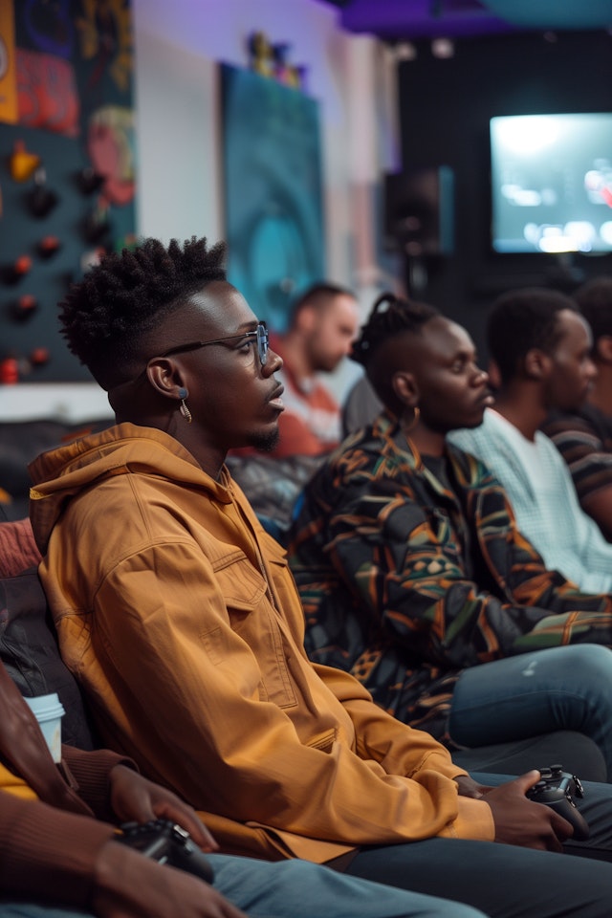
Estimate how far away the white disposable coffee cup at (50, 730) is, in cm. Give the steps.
Edges: (29, 697), (60, 762)
Physical size ≈ 8.4 cm
Size in the image = √((60 - 29)² + (762 - 697)²) = 72 px
Focal length ≈ 1170 px
Distance from the camera = focal length × physical size / size in the image = 1170 × 8.4 / 72 = 136.5 cm
